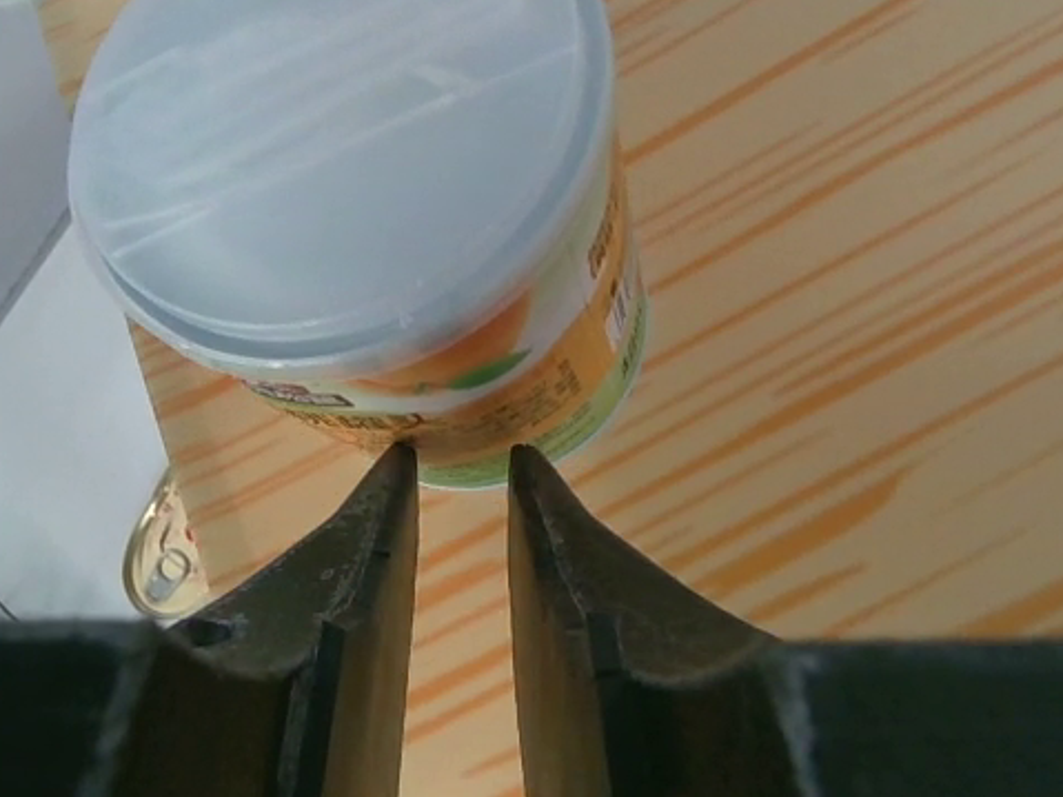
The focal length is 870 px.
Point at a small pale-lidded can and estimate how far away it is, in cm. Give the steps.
Pixel: (347, 189)
Endpoints: (78, 223), (615, 152)
Apparent size = √((615 - 78)² + (223 - 152)²) = 542 px
True size ≈ 6.9 cm
Distance from the camera = focal length × true size / apparent size = 870 × 6.9 / 542 = 11.1 cm
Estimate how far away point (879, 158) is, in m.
0.17
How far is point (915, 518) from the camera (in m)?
0.15
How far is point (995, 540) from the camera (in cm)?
14.7
